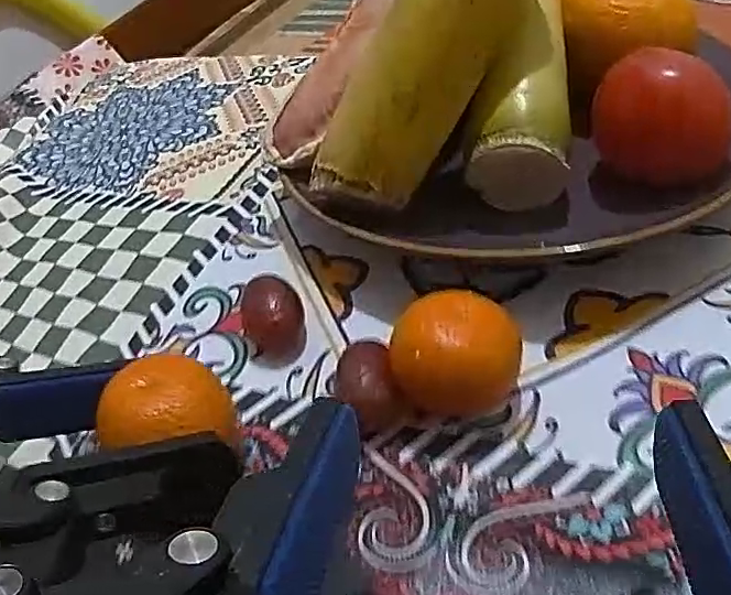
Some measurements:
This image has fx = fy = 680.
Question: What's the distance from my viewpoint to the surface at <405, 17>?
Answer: 192 mm.

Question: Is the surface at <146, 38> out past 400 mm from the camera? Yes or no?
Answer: Yes.

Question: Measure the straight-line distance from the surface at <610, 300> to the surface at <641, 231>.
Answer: 29 mm.

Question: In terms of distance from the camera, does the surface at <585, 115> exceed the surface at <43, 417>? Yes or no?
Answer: Yes.

